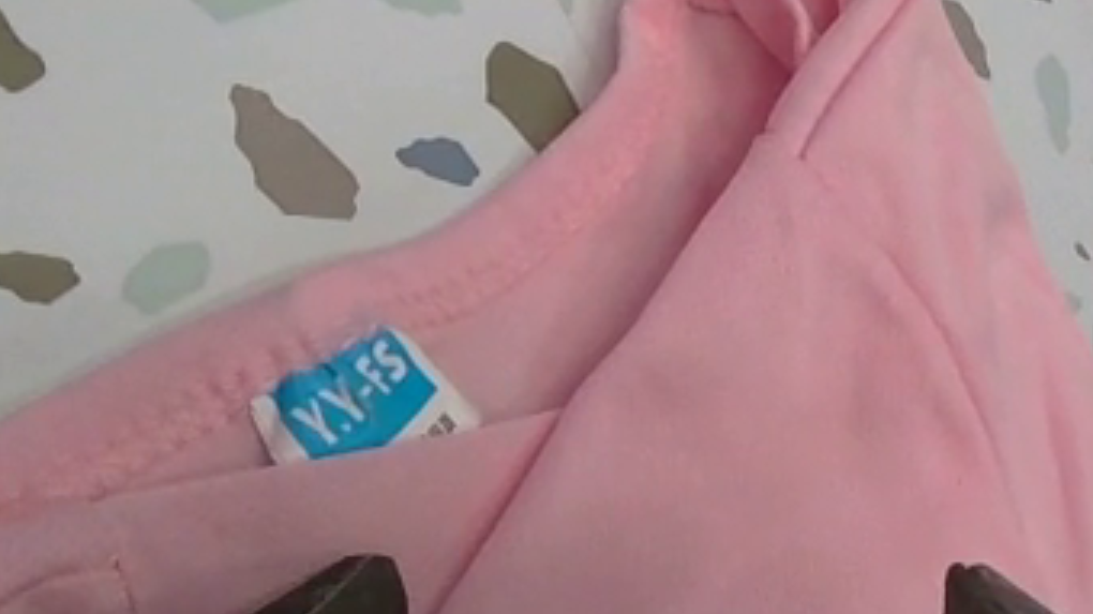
Operator: Moving the pink cloth at (x=769, y=355) horizontally to reach the label: right or left?
Robot: left
Operator: Is the label under 27 millimetres across? Write 1 for yes and 0 for no.
Robot: 1
